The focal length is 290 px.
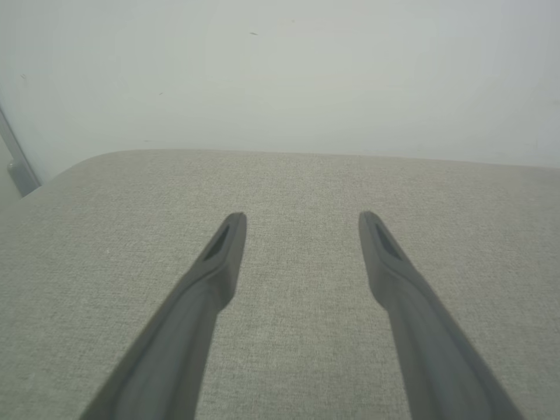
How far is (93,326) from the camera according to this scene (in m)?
0.223

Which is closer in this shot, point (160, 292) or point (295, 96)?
point (160, 292)

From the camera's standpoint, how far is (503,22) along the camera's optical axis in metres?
0.465

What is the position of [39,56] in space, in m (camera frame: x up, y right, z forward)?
(0.323, -0.505, 0.623)

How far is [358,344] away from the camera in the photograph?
0.198 meters

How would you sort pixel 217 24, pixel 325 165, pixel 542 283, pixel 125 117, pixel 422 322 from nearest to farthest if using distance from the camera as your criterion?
pixel 422 322, pixel 542 283, pixel 325 165, pixel 217 24, pixel 125 117

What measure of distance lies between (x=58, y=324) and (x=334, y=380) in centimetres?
20.4

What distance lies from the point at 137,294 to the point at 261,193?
0.555 feet

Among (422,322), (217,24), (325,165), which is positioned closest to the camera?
(422,322)

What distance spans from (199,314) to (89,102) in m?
0.769

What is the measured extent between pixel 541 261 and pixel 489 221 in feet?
0.209

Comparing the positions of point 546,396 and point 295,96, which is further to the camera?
point 295,96

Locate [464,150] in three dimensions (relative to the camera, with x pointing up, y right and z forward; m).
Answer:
(0.139, 0.427, 0.613)

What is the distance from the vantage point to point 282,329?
211 millimetres

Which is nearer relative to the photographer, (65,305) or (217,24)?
(65,305)

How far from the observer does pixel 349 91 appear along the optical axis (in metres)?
0.575

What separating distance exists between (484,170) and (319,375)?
0.399 metres

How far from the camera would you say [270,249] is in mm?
276

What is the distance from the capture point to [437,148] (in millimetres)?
619

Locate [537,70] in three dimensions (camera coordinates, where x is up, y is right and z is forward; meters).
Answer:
(0.283, 0.518, 0.497)

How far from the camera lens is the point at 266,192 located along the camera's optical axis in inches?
14.08

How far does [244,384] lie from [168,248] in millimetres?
147

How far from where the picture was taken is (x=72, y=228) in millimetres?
322
